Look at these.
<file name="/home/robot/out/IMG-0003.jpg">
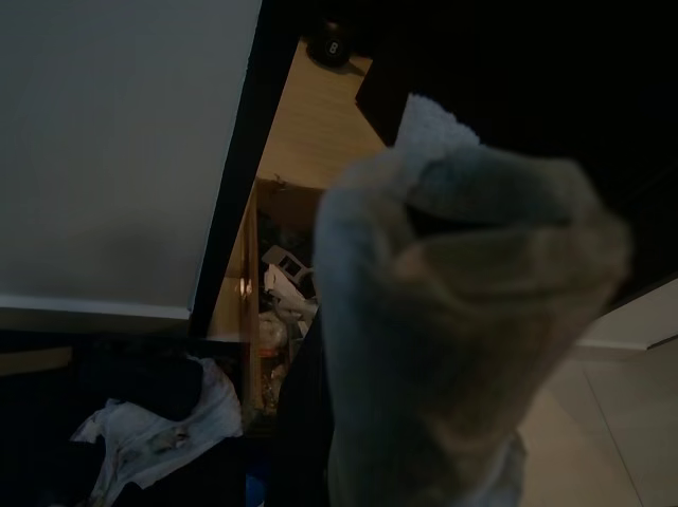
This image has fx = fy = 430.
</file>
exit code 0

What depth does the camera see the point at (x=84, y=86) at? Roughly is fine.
13 inches
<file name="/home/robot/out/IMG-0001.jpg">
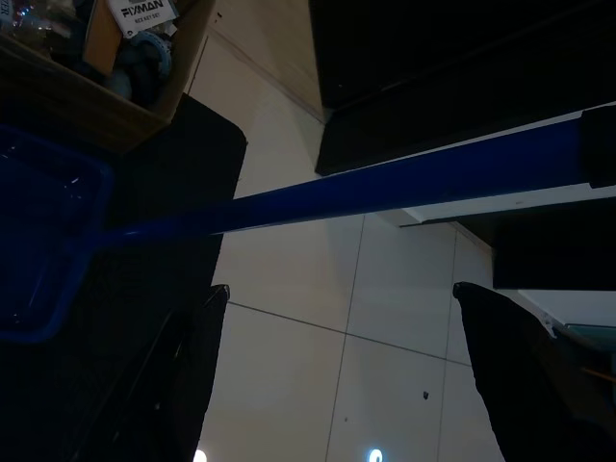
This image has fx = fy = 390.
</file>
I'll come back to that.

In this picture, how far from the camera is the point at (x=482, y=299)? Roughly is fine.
4 inches
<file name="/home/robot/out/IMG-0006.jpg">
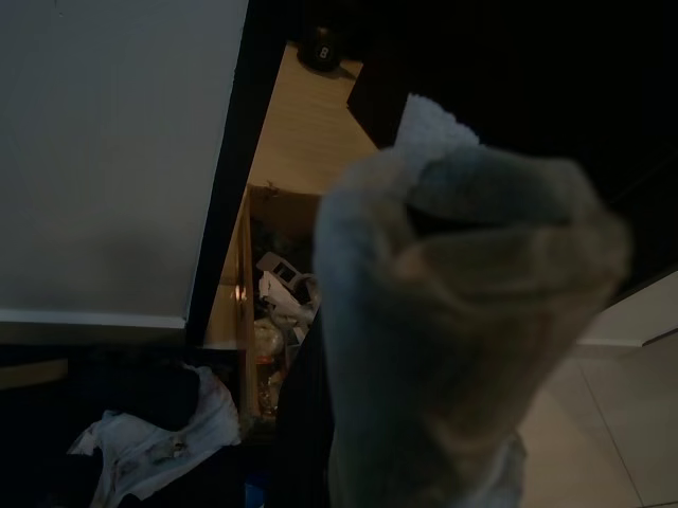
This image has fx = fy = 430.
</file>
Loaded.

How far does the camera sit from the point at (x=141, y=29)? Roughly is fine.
12 inches
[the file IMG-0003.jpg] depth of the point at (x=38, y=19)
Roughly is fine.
11 inches
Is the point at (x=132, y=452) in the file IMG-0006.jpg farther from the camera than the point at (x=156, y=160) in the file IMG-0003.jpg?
yes
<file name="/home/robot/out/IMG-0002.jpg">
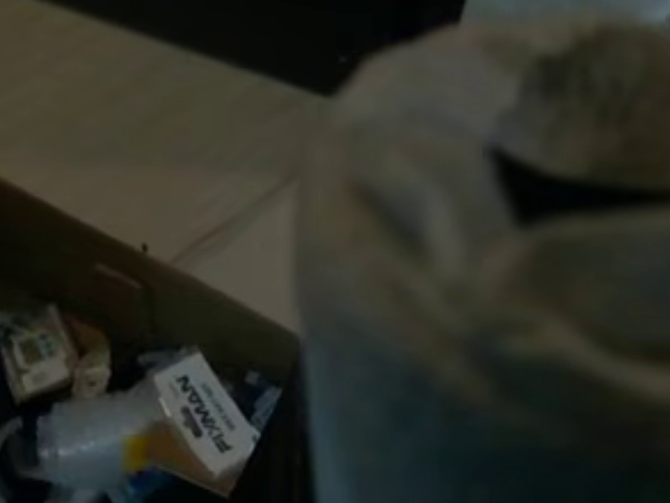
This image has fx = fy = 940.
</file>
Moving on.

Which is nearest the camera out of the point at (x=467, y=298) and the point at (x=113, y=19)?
the point at (x=467, y=298)
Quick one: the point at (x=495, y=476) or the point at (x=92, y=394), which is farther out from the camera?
the point at (x=92, y=394)
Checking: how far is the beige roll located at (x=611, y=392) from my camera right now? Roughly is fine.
3 inches
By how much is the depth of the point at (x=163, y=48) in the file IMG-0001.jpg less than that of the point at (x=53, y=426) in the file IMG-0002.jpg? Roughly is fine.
5 inches
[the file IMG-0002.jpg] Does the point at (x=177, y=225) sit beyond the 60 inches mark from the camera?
no
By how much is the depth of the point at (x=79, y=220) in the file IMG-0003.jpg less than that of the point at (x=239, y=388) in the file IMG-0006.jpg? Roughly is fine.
9 inches
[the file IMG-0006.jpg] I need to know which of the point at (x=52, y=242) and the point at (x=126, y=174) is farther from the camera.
the point at (x=52, y=242)
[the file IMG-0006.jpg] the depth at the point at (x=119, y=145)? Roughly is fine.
15 inches
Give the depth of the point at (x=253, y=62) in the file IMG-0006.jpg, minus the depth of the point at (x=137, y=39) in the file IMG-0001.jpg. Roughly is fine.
-7 inches
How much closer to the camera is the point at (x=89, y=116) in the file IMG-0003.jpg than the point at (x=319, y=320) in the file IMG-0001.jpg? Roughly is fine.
20 inches
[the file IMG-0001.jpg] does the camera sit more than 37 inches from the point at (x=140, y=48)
no
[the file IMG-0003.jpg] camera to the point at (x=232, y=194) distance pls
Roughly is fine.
17 inches
